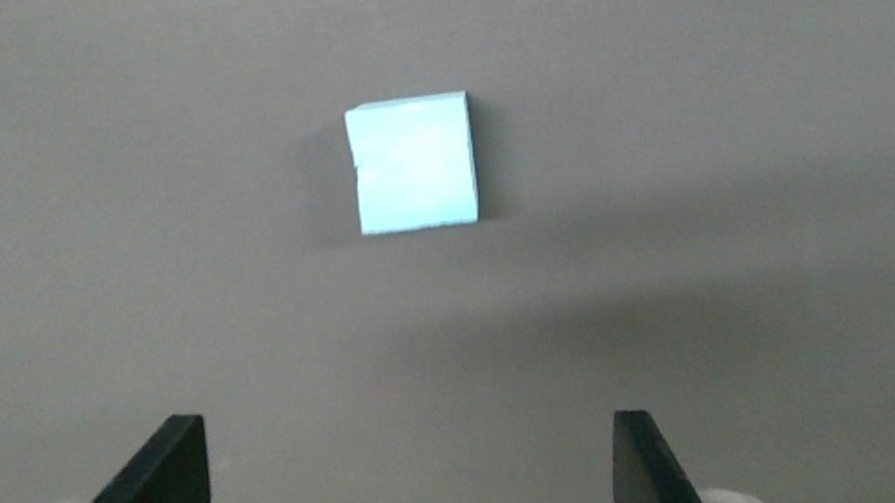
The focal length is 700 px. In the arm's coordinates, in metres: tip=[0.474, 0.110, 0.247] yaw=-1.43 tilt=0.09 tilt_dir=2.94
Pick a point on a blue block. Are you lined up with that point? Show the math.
Blue block: at (408, 142)
Spot straight below the gripper: (451, 228)
Offset right in the image ≈ -0.017 m
Offset up in the image ≈ 0.056 m
Image right, in the arm's axes = (cos(yaw), sin(yaw)) = (cos(-1.43), sin(-1.43)) = (0.140, -0.990)
Image up, in the arm's axes = (-sin(yaw), cos(yaw)) = (0.990, 0.140)
Move = offset right · image right + offset up · image up = -0.017 · (0.140, -0.990) + 0.056 · (0.990, 0.140) = (0.053, 0.025) m
Goal = tip + move = (0.474, 0.110) + (0.053, 0.025) = (0.527, 0.135) m
Distance to move = √(0.053² + 0.025²) = 0.059 m
Lined up (within 0.02 m)? 0.059 ≥ 0.02, so no
